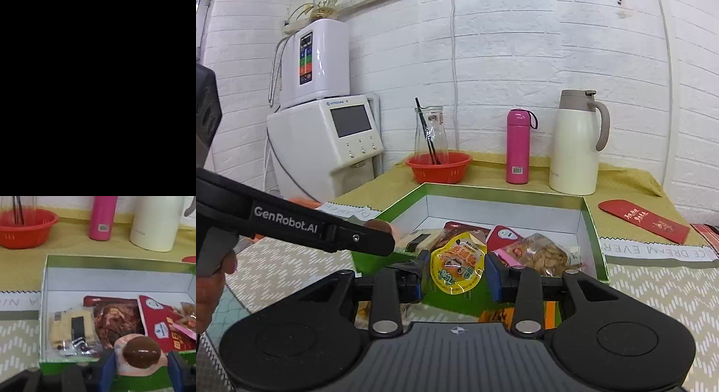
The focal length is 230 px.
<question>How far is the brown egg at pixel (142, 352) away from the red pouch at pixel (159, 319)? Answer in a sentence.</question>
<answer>The brown egg at pixel (142, 352) and the red pouch at pixel (159, 319) are 0.180 meters apart.</answer>
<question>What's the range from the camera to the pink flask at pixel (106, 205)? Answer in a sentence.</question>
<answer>The pink flask at pixel (106, 205) is at a depth of 0.578 meters.</answer>
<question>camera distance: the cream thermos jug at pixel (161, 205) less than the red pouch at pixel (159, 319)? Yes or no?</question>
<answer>no</answer>
